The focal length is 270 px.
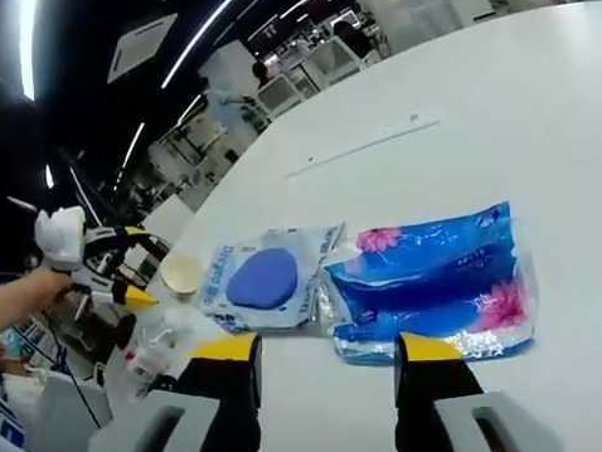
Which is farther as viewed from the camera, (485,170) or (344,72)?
(344,72)

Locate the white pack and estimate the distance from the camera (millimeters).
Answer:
[265,281], 275 millimeters

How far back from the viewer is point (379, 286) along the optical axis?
0.523 feet

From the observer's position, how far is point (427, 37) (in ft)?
3.327

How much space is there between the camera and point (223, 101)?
3282 mm

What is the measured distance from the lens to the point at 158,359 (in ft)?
0.953

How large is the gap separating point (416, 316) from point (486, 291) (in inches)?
1.89

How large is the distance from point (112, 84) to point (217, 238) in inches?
160.51

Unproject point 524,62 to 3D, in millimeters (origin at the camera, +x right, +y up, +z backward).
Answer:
(338, 253, -236)

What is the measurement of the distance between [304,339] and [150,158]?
5.530 m

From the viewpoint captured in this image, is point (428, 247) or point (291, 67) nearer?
point (428, 247)

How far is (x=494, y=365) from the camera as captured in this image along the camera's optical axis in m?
0.099

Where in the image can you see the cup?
(180, 275)

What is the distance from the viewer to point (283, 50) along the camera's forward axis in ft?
10.064

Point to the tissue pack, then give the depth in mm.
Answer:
[435,282], 139 mm

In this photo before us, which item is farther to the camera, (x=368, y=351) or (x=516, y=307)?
(x=368, y=351)

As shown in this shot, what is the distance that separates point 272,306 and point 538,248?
22.8 cm

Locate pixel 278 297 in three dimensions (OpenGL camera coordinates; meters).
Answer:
(-0.021, -0.068, -0.244)

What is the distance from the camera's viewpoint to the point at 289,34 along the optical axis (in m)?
2.861

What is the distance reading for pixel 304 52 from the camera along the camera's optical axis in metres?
3.010
